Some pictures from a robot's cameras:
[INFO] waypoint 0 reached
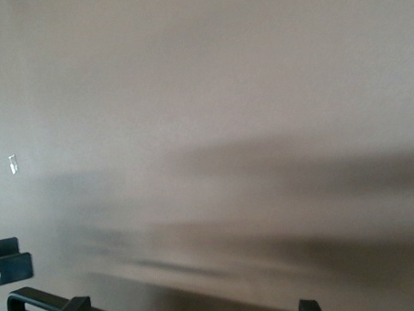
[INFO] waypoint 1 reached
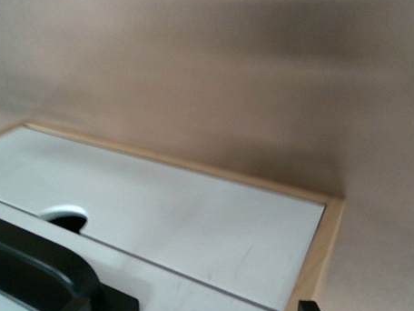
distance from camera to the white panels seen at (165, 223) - 24.7 centimetres.
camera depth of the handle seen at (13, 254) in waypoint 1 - 19.1 centimetres.
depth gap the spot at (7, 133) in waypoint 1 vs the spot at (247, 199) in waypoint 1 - 11.9 centimetres.
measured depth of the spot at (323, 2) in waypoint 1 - 20.4 centimetres.
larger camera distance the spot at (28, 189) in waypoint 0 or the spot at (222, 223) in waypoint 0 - The spot at (28, 189) in waypoint 0.
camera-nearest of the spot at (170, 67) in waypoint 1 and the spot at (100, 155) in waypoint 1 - The spot at (170, 67) in waypoint 1.
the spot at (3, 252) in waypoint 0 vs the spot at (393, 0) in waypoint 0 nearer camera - The spot at (393, 0) in waypoint 0.
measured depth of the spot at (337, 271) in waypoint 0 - 28.6 centimetres.
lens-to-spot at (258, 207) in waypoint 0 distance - 32.7 centimetres.
